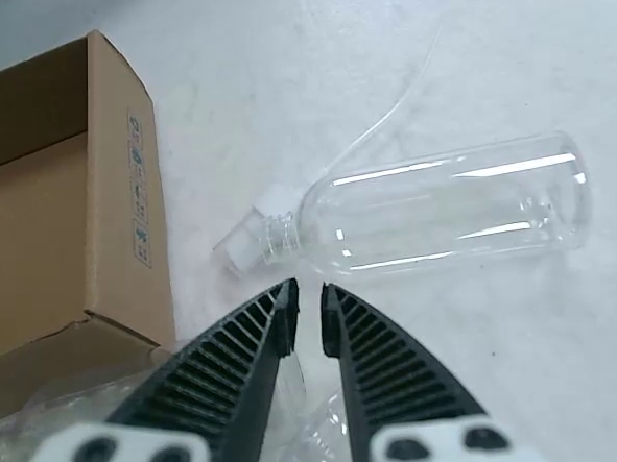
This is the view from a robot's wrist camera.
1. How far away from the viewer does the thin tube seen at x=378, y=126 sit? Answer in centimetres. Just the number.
22.7
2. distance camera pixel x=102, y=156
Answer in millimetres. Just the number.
186
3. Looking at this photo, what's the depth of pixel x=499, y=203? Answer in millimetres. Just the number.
194
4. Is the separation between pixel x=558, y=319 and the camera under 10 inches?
Yep
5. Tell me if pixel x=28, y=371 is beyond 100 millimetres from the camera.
Yep
